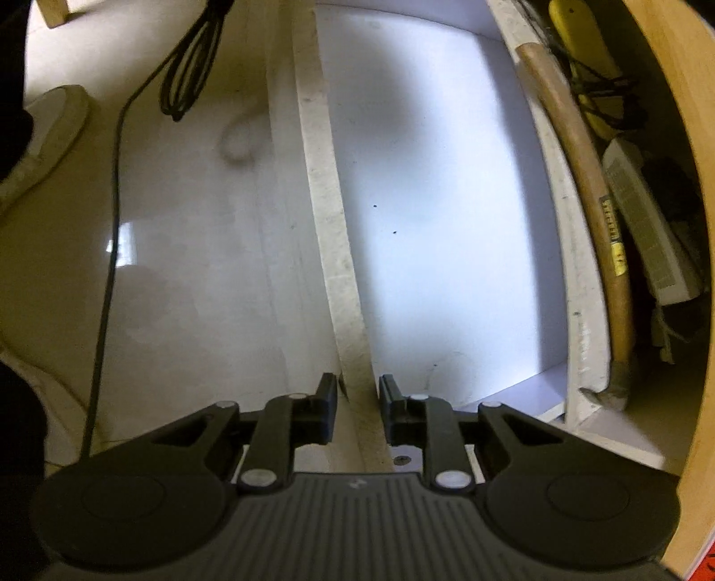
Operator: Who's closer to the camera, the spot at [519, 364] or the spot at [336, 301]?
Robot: The spot at [336, 301].
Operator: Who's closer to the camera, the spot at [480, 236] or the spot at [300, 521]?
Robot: The spot at [300, 521].
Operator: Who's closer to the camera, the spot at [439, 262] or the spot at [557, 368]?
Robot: The spot at [439, 262].
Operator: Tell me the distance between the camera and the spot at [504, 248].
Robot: About 28.0 cm.
